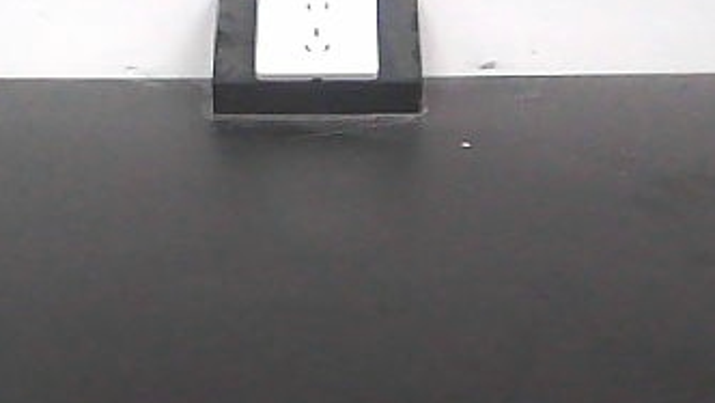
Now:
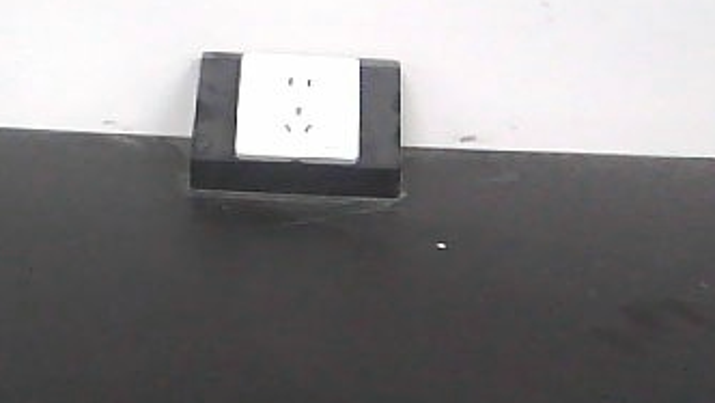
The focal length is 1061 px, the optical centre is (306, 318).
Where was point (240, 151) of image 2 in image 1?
[260, 72]
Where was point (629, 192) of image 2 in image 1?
[653, 100]
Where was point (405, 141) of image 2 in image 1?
[426, 64]
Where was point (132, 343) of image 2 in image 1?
[160, 226]
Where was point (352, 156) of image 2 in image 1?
[372, 71]
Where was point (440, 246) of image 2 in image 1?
[465, 145]
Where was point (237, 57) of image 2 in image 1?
out of view
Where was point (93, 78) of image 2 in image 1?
[114, 22]
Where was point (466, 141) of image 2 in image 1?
[486, 68]
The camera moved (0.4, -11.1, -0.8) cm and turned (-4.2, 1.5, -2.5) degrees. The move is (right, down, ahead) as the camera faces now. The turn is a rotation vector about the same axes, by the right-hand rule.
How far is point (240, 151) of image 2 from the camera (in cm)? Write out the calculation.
Match in image 1: (260, 72)
Lens distortion: small
Corrected for the turn = (260, 72) rotated by (4.2, -1.5, 2.5) degrees = (244, -14)
Disparity in y = -14 − 151 = -165 px
Pixels from centre = -14 − 318 = -332 px
Depth = (focal length × move down − pixels from centre × move ahead) ÷ disparity = (1061 × (-11.1) − (-332) × (-0.8)) ÷ (-165) = (-11777.1 − 265.6) ÷ (-165) = -12042.7 ÷ (-165) = 73.0 cm
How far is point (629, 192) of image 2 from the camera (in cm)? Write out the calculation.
Match in image 1: (653, 100)
Lens distortion: small
Corrected for the turn = (653, 100) rotated by (4.2, -1.5, 2.5) degrees = (639, 35)
Disparity in y = 35 − 192 = -157 px
Pixels from centre = 35 − 318 = -283 px
Depth = (focal length × move down − pixels from centre × move ahead) ÷ disparity = (1061 × (-11.1) − (-283) × (-0.8)) ÷ (-157) = (-11777.1 − 226.4) ÷ (-157) = -12003.5 ÷ (-157) = 76.5 cm
